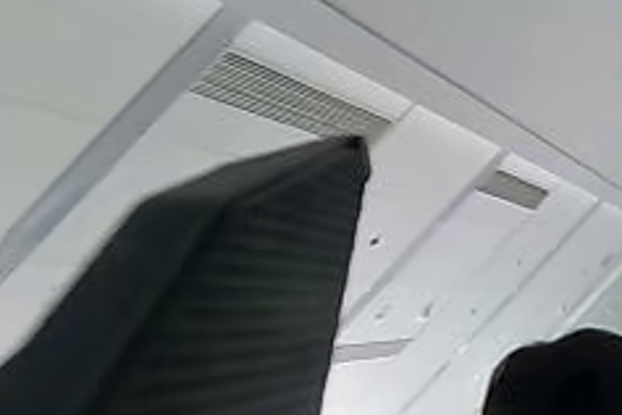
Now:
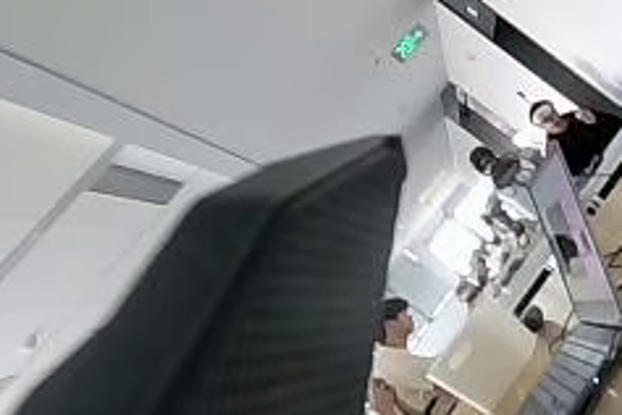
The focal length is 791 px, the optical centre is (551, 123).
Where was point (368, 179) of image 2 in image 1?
on the gripper
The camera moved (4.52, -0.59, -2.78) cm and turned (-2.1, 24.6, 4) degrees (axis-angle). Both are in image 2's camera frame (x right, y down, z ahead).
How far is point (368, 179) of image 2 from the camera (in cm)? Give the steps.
Match in image 1: it moves with the camera, so can't triangulate
Estimated depth ≈ 8.9 cm
